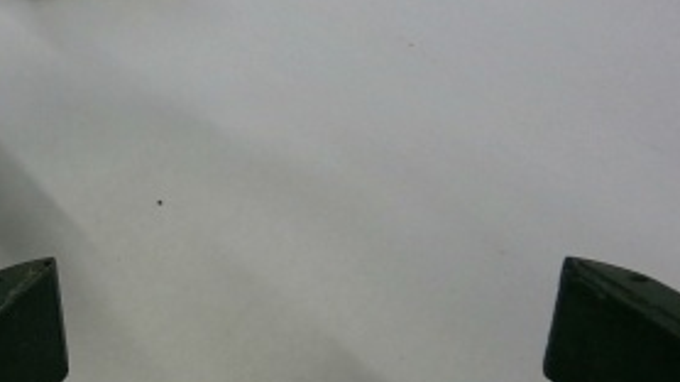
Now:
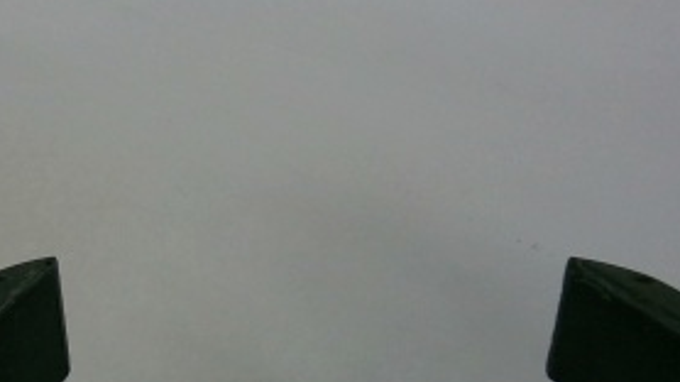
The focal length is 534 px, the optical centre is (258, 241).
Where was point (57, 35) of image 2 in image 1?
[321, 74]
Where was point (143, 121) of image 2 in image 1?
[461, 246]
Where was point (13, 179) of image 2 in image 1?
[297, 314]
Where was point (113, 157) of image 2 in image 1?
[429, 304]
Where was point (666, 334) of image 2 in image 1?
on the gripper
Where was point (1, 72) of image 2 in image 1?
[258, 123]
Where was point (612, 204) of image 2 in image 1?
out of view
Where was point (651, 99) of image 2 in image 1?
out of view
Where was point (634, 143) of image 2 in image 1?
out of view
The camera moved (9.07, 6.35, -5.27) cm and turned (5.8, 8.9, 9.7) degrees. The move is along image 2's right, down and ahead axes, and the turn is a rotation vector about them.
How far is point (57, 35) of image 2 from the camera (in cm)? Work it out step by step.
Match in image 1: (321, 74)
Lens distortion: small
With the camera's turn undone = (321, 74) rotated by (-5.8, -8.9, -9.7) degrees = (214, 131)
Parallax in x = 214 − 57 = 157 px
Pixels from centre = 214 − 258 = -44 px
Depth = (focal length × move right − pixels from centre × move ahead) ÷ parallax = (534 × 9.07 − (-44) × (-5.27)) ÷ 157 = (4843.38 − 231.88) ÷ 157 = 4611.5 ÷ 157 = 29.4 cm
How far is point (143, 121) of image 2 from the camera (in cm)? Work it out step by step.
Match in image 1: (461, 246)
Lens distortion: small
With the camera's turn undone = (461, 246) rotated by (-5.8, -8.9, -9.7) degrees = (374, 273)
Parallax in x = 374 − 143 = 231 px
Pixels from centre = 374 − 258 = 116 px
Depth = (focal length × move right − pixels from centre × move ahead) ÷ parallax = (534 × 9.07 − 116 × (-5.27)) ÷ 231 = (4843.38 − (-611.32)) ÷ 231 = 5454.7 ÷ 231 = 23.6 cm
